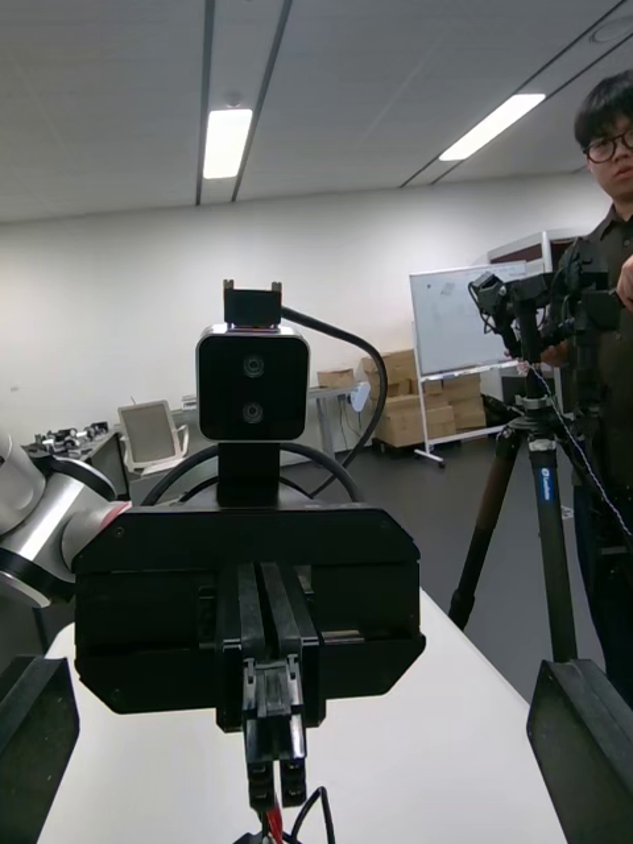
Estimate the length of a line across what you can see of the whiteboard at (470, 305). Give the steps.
Real size ~ 85.5 cm
Edges: (466, 268), (477, 364)
Apparent size = sqrt((477 - 466)**2 + (364 - 268)**2) = 97 px
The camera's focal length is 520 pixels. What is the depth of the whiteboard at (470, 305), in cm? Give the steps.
Depth = focal length * real size / apparent size = 520 * 85.5 / 97 = 458.4 cm
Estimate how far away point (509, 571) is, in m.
2.532
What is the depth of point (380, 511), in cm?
18.4
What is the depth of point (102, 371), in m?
4.563
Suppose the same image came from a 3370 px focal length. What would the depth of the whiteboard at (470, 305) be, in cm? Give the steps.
Depth = focal length * real size / apparent size = 3370 * 85.5 / 97 = 2970.5 cm
